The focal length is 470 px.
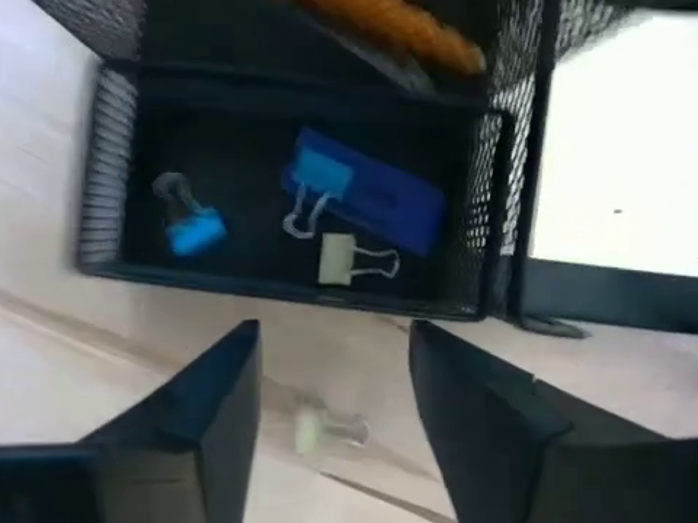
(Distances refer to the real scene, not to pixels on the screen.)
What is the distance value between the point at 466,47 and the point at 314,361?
0.111 meters

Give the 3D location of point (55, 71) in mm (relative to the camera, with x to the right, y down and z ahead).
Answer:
(-95, -62, 145)

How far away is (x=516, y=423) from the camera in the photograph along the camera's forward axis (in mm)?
68

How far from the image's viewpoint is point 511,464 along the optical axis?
0.070m

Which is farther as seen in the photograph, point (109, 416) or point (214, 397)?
point (109, 416)

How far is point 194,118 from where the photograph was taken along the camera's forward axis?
0.147 meters

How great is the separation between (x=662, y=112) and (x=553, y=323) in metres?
0.078

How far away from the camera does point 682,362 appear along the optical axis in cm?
17.6

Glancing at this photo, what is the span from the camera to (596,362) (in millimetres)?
172

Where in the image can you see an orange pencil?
(399, 32)

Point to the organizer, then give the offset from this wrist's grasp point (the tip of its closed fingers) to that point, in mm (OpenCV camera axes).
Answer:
(290, 189), offset (-18, -42, 40)

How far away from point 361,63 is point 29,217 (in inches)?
4.69

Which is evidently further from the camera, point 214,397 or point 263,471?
point 263,471

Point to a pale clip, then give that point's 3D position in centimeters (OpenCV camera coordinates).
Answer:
(351, 262), at (0.0, 0.0, 15.5)

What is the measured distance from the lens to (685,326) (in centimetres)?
17.1

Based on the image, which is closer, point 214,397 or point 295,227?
point 214,397

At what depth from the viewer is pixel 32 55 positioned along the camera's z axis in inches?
5.67

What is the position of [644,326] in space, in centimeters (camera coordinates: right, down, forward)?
(9.9, 2.2, 16.9)

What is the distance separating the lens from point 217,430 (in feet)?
0.204

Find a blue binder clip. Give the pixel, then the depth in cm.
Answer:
(326, 175), 14.8 cm
